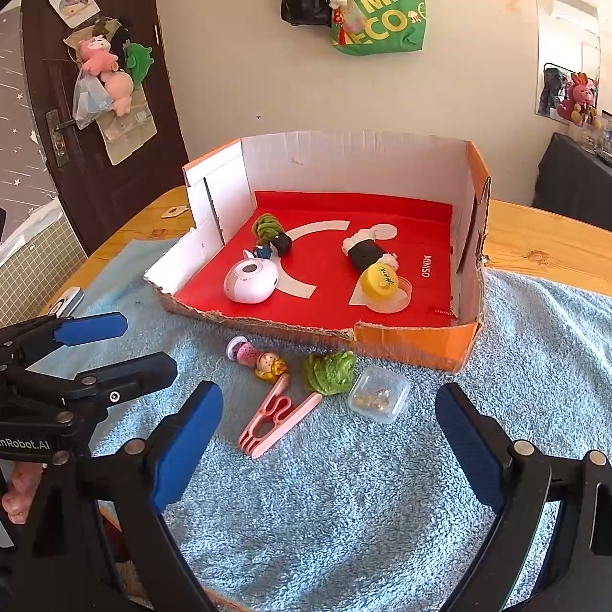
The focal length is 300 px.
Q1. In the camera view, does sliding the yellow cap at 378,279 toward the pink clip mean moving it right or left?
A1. left

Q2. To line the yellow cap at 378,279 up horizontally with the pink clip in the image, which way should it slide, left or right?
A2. left

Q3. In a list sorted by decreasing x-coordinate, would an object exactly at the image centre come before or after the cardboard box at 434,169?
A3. after

